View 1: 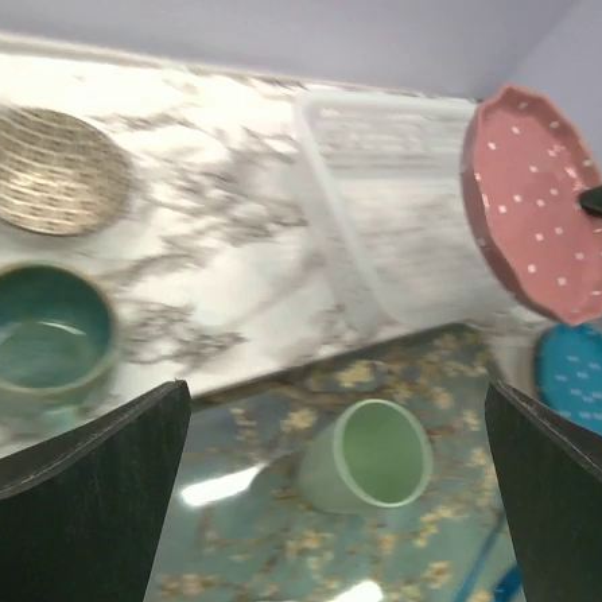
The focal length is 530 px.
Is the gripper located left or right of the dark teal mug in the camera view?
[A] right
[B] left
A
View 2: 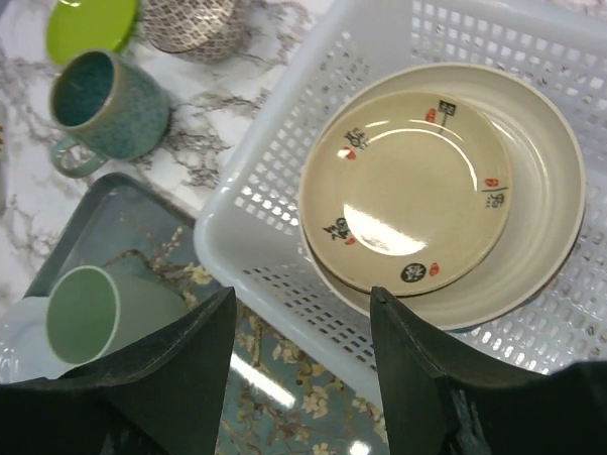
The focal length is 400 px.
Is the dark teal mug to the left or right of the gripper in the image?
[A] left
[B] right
A
